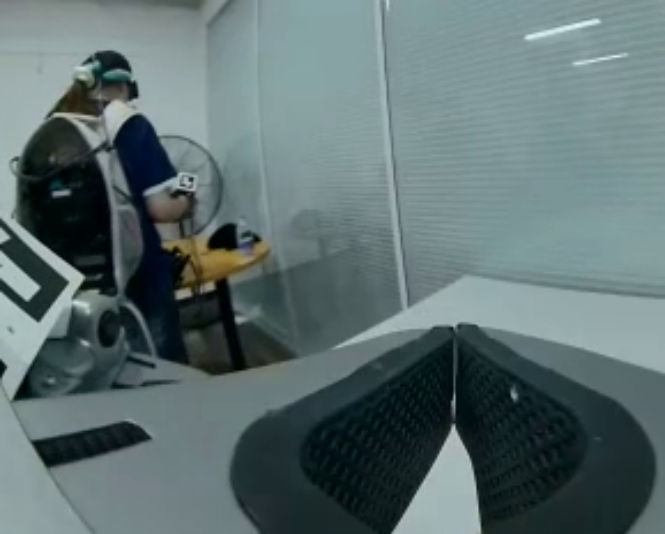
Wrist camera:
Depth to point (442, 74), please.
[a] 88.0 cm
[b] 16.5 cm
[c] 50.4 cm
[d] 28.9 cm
a
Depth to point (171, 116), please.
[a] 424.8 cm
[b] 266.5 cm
b
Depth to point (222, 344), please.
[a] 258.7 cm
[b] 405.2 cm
a
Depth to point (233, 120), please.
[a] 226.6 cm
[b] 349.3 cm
a
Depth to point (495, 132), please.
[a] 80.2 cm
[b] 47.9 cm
a
